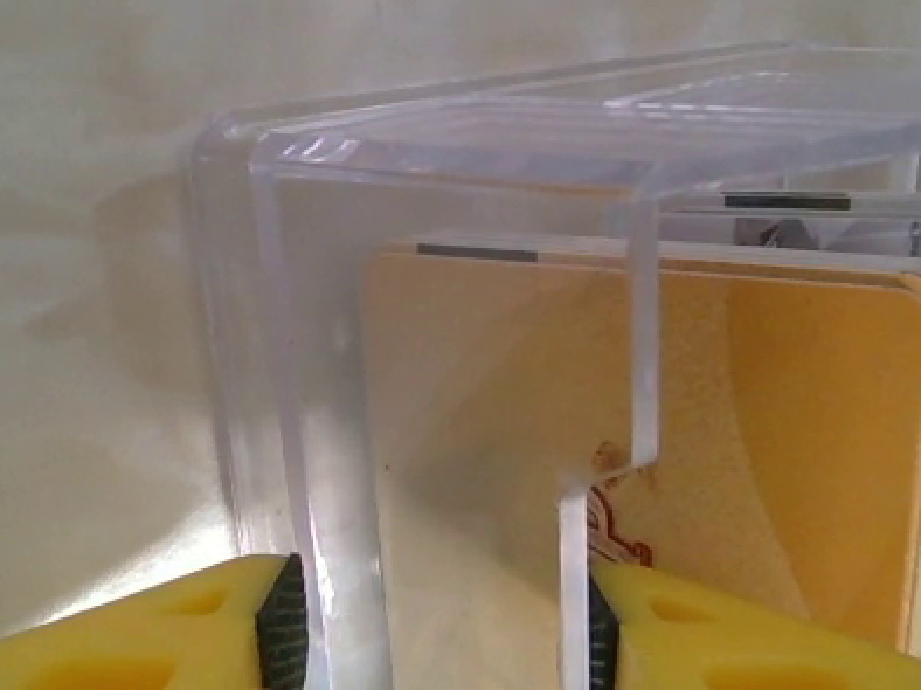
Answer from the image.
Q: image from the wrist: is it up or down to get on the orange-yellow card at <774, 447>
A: up
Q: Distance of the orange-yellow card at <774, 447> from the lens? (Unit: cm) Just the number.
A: 8.5
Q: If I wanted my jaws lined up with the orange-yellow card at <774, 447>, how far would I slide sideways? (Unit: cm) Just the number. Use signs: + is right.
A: 3.1
